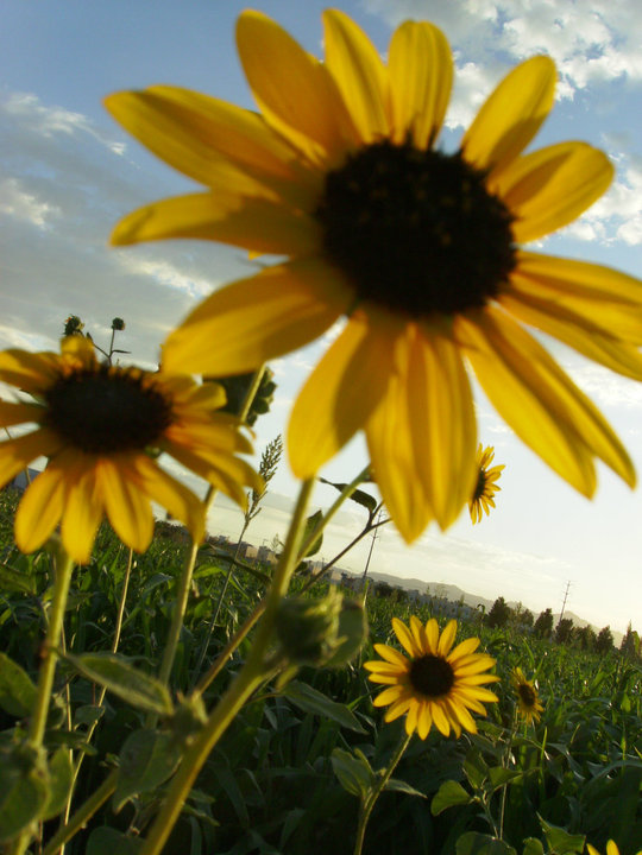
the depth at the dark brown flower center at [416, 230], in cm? The dark brown flower center at [416, 230] sits about 17.4 cm away.
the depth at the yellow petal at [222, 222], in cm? The yellow petal at [222, 222] sits about 15.8 cm away.
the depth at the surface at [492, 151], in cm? The surface at [492, 151] sits about 19.1 cm away.
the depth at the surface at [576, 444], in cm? The surface at [576, 444] sits about 17.4 cm away.
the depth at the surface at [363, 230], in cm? The surface at [363, 230] sits about 16.8 cm away.
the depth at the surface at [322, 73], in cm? The surface at [322, 73] sits about 17.7 cm away.
